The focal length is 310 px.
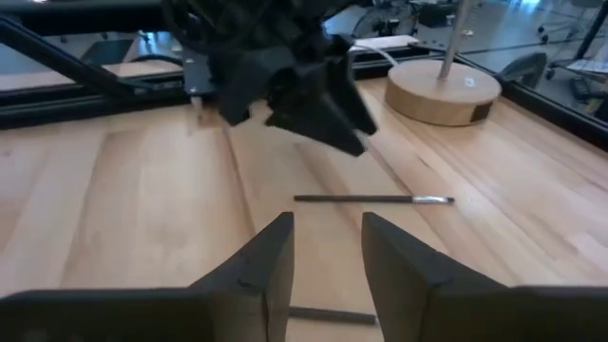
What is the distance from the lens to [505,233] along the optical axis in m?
0.25

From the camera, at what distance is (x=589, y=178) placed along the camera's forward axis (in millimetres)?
301

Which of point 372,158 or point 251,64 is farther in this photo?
point 372,158

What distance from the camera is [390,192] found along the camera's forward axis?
11.20 inches

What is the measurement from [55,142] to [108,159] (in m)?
0.08

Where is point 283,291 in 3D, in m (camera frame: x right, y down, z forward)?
(-0.004, 0.029, 0.075)

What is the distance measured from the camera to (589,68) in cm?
234.1

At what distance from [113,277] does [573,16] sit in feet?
15.22

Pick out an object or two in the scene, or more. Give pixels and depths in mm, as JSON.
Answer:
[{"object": "brush", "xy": [370, 199], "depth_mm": 275}]

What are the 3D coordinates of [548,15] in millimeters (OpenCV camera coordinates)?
(3036, -1932, 3758)

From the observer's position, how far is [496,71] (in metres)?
0.45

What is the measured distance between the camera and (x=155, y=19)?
639 millimetres

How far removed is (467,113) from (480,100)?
0.066 ft

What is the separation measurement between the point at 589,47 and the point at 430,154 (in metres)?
3.43

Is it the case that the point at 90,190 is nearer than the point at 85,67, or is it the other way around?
the point at 90,190

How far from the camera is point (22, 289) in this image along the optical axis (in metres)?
0.21

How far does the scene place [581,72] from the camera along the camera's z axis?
236.7cm

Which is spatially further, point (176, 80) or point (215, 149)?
point (176, 80)
